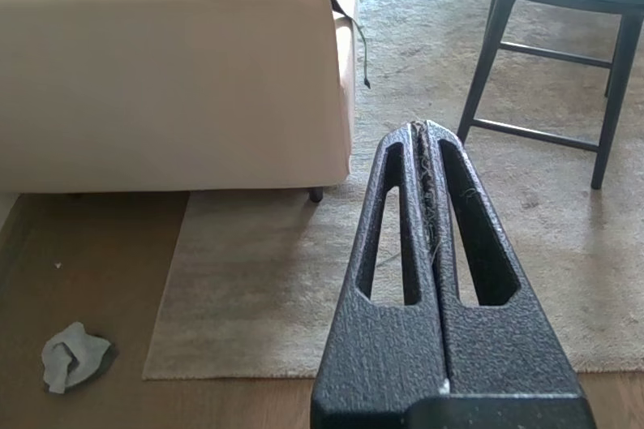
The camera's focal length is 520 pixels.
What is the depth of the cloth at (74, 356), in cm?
106.8
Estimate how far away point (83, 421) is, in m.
1.03
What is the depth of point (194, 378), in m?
1.07
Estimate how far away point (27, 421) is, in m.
1.03
